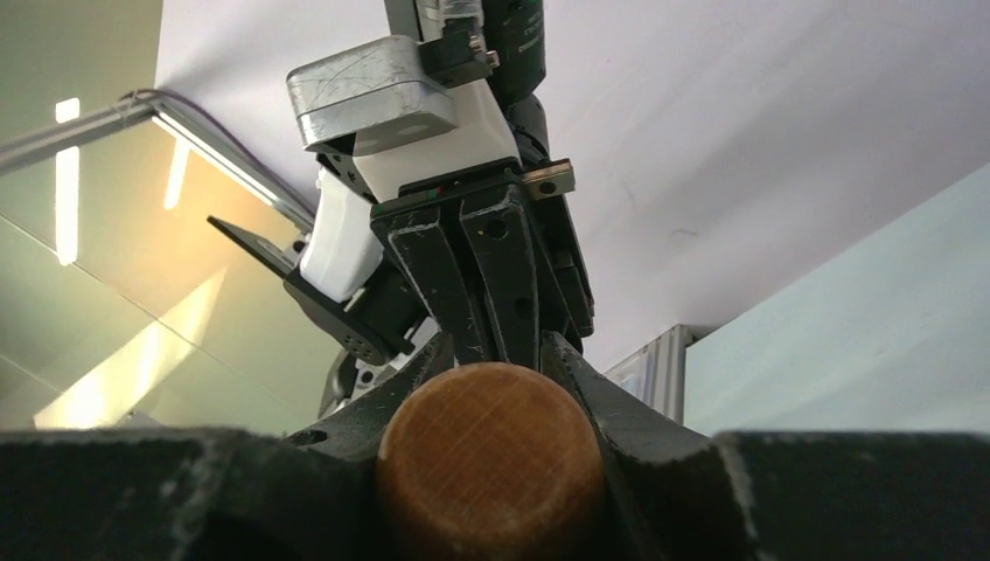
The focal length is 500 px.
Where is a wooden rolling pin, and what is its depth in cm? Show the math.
Position in the image: (489, 478)
Opposite edges: (377, 461), (600, 461)
Span in the image = 600 - 377 = 223 px
Actual span ≈ 3.1 cm
Depth = focal length · actual span / span in the image = 500 · 3.1 / 223 = 7.0 cm
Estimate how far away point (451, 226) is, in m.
0.188
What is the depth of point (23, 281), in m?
2.268
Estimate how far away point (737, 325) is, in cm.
67.4
